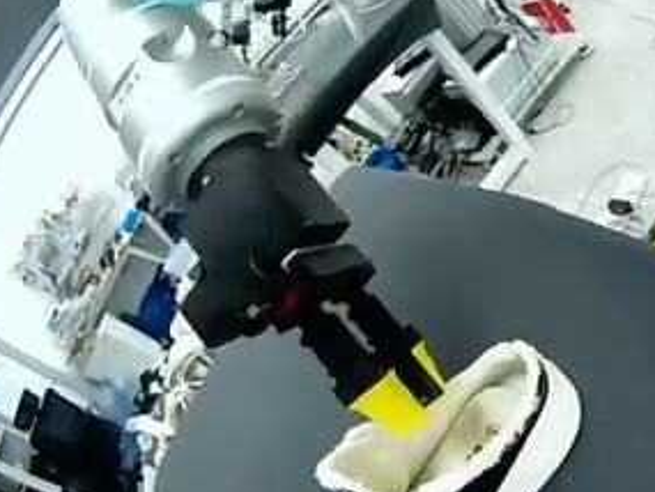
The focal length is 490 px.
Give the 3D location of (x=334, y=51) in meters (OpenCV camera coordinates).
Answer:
(-0.016, -0.616, 1.473)

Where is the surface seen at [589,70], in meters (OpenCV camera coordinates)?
(0.997, -0.779, 1.712)

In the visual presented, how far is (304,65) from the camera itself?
63.74 inches

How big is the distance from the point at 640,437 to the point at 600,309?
0.100m

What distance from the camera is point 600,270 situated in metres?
0.313

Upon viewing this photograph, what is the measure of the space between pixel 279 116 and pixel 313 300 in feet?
0.398

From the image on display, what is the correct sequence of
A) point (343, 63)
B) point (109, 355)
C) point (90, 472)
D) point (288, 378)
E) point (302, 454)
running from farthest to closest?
point (109, 355) → point (90, 472) → point (343, 63) → point (288, 378) → point (302, 454)

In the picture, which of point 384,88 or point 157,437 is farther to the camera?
point 384,88

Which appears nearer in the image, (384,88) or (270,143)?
(270,143)

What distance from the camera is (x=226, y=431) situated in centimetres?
64.7

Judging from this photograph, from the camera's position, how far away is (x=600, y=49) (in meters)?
1.742

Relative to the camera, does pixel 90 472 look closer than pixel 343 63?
No

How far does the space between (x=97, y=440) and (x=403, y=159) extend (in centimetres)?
261.5

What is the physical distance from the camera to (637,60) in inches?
60.14

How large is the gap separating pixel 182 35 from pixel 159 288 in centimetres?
421.4

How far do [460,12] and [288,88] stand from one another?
2.970 feet

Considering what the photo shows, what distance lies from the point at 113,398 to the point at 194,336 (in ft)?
8.282

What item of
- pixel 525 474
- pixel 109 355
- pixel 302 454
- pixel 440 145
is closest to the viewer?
pixel 525 474

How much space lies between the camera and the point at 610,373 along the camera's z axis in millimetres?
263

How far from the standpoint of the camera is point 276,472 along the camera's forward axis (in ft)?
1.632

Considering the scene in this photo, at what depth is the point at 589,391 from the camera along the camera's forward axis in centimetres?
26.7

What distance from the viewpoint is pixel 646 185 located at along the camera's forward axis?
119.2 centimetres

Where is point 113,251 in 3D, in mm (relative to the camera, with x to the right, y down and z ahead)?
(-1988, -41, 4185)
